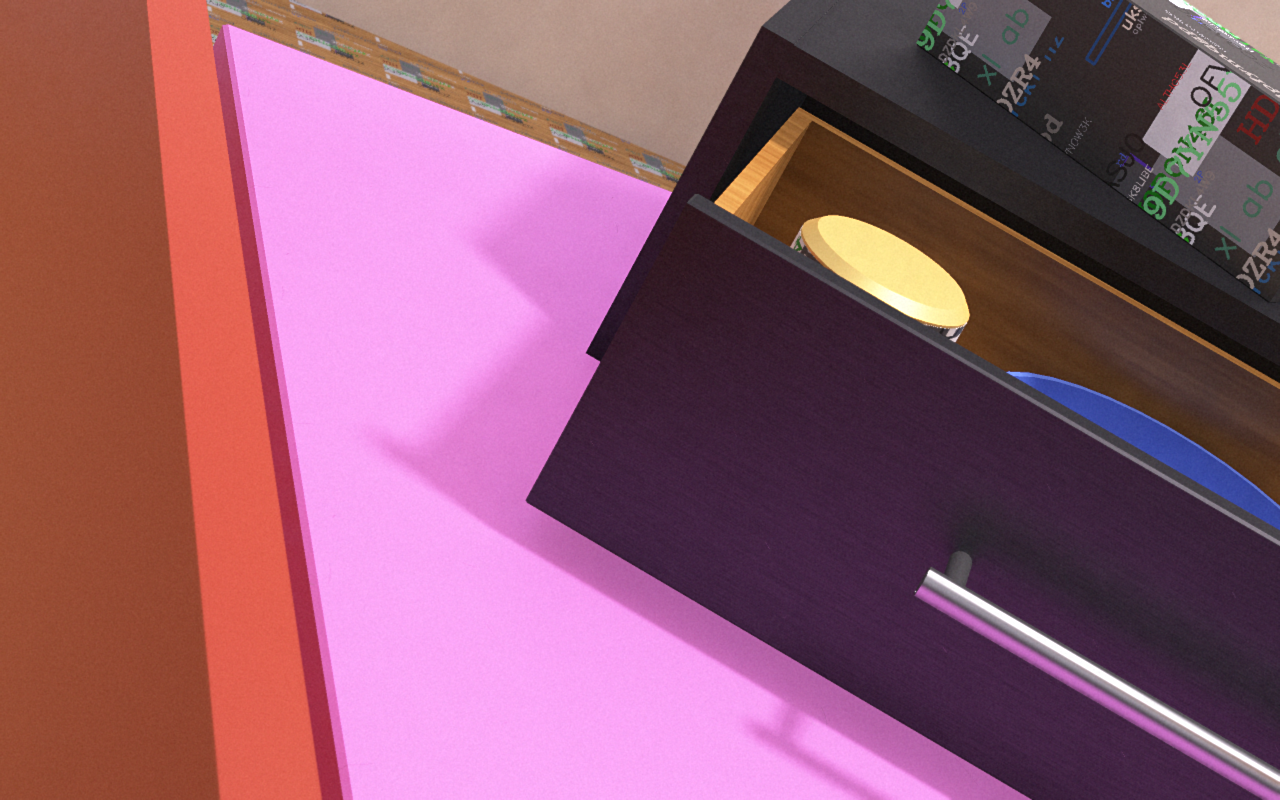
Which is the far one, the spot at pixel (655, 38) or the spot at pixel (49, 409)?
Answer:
the spot at pixel (655, 38)
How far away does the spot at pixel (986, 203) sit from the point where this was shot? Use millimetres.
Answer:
1219 millimetres
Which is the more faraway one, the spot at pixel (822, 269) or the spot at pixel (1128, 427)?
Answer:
the spot at pixel (1128, 427)
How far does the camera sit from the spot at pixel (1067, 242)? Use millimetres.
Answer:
968 millimetres
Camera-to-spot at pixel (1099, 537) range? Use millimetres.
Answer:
810 millimetres
